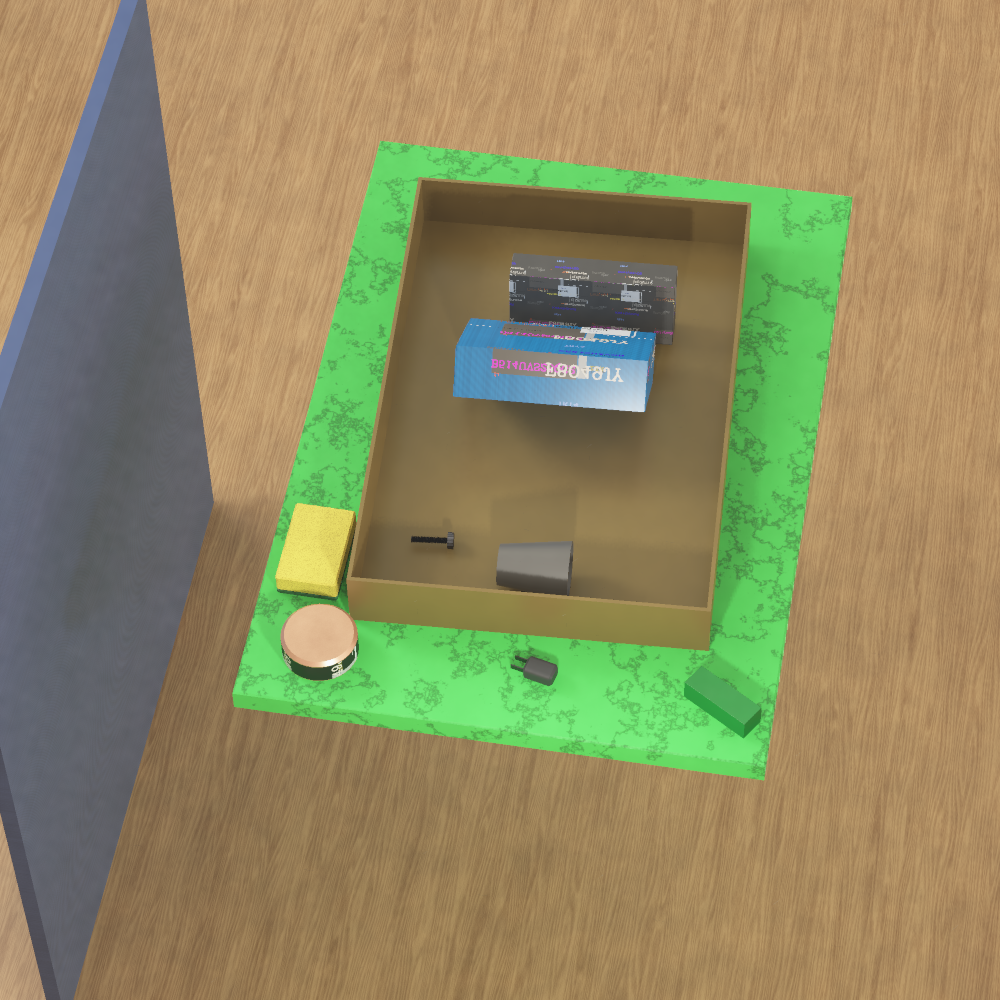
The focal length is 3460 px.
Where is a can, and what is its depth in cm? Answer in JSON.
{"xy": [319, 642], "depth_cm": 378.3}
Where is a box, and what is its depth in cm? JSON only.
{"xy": [594, 294], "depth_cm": 402.3}
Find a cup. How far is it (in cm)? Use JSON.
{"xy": [536, 567], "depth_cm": 380.9}
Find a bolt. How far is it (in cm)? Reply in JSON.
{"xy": [436, 540], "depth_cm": 389.0}
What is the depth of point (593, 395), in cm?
390.0
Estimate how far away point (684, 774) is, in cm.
468.0
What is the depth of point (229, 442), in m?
5.039
